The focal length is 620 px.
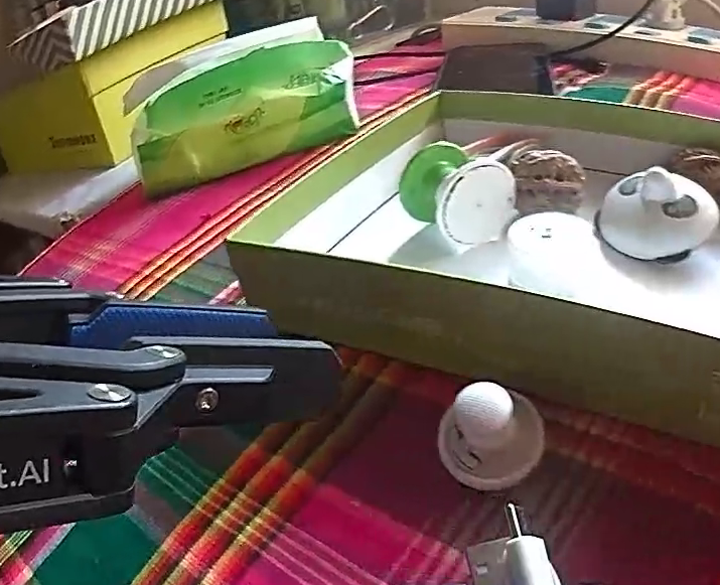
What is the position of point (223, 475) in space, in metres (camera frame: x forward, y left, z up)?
(0.171, 0.041, -0.050)

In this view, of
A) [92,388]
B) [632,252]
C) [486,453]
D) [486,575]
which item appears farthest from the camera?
[632,252]

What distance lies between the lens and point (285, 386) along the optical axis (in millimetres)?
139

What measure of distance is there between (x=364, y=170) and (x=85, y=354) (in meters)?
0.173

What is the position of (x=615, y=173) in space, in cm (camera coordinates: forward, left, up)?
(25.7, -10.9, 5.7)

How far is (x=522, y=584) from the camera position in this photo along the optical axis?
10.3 centimetres

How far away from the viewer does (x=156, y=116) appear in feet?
1.198

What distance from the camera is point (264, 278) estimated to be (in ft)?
0.665

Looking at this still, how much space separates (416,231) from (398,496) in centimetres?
12.6

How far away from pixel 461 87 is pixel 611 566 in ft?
1.058

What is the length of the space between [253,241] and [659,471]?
0.148 m

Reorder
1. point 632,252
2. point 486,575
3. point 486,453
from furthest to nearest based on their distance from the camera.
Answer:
point 632,252 > point 486,453 > point 486,575

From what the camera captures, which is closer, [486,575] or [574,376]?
[486,575]

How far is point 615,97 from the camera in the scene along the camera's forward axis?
0.349 m

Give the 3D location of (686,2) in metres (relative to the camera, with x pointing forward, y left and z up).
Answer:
(0.439, -0.250, 0.267)

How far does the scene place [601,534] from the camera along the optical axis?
12.5 centimetres

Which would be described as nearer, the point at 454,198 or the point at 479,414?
the point at 479,414

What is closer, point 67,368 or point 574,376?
point 67,368

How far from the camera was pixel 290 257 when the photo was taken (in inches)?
7.40

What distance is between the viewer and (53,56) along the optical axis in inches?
15.30

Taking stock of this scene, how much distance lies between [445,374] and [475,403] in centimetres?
5.2

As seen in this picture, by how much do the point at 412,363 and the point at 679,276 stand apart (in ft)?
0.317

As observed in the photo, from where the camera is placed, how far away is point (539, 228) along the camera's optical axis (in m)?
0.198
